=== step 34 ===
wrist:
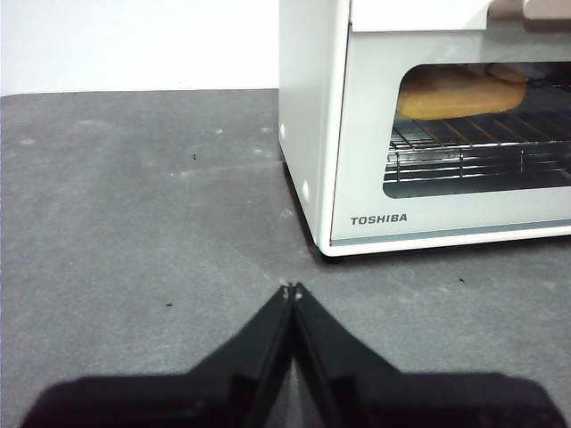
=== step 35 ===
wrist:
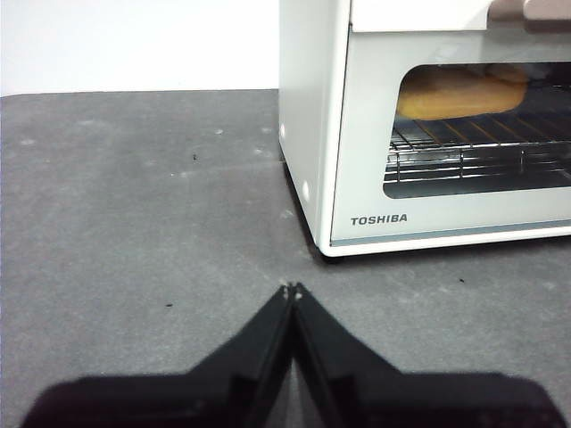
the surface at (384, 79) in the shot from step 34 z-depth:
22.1 cm
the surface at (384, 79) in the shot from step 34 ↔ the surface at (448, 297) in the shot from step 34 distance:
16.2 cm
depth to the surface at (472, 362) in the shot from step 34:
24.5 cm
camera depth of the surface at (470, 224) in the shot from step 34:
29.3 cm
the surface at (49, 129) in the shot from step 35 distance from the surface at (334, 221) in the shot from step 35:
45.2 cm
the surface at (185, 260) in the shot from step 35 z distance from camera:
31.8 cm
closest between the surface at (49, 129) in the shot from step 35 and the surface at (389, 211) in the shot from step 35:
The surface at (389, 211) in the shot from step 35
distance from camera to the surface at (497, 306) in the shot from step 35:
28.5 cm
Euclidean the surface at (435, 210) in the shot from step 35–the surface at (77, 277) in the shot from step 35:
26.2 cm
